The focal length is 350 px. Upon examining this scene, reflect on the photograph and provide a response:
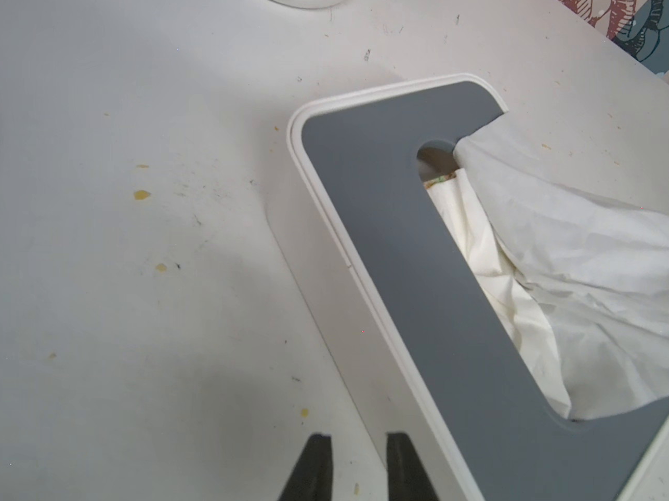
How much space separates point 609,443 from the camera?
12.4cm

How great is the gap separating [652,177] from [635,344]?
295 millimetres

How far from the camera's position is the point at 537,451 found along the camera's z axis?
0.115 m

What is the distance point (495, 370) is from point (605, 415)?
0.152 ft

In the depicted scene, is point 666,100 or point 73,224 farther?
point 666,100

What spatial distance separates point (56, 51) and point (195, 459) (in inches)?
7.39

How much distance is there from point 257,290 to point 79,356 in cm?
6.8

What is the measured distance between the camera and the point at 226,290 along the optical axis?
163 millimetres

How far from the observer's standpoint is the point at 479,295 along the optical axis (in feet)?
0.428

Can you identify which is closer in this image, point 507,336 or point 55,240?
point 507,336

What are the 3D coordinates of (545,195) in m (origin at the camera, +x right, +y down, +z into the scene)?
(0.091, -0.022, 0.144)

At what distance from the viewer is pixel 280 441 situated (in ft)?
0.487

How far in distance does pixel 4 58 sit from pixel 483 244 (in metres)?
0.231

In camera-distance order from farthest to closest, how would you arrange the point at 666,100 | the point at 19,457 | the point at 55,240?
the point at 666,100 > the point at 55,240 > the point at 19,457

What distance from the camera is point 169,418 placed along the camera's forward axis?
14.0 centimetres

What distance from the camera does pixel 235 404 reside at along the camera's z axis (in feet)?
0.487

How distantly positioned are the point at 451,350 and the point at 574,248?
6.9cm

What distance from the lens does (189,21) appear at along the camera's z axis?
210 mm

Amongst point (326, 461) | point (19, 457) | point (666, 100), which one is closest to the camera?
point (326, 461)

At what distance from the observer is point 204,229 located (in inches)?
6.70

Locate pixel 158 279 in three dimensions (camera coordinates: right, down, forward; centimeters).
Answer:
(-7.4, 1.1, 15.7)

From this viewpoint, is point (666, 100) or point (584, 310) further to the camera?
point (666, 100)

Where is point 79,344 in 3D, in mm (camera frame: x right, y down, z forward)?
(-96, 33, 141)
